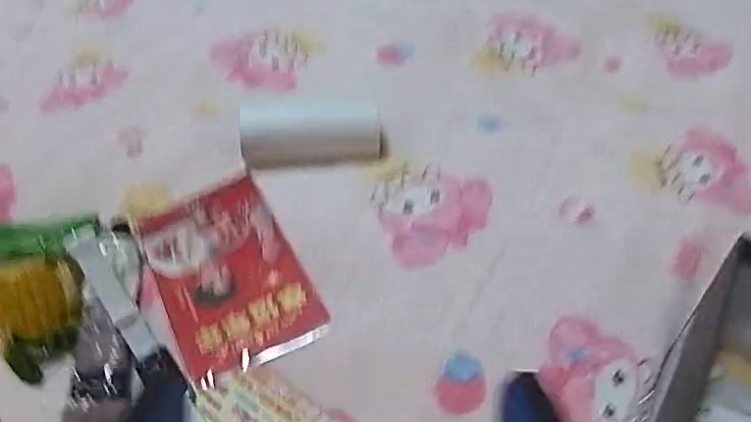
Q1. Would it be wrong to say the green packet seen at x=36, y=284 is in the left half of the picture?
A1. No

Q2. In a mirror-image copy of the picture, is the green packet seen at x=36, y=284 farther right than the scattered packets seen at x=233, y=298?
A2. Yes

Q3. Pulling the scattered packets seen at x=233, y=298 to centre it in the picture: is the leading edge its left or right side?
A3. Right

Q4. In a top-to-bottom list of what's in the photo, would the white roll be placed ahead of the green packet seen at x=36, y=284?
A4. Yes

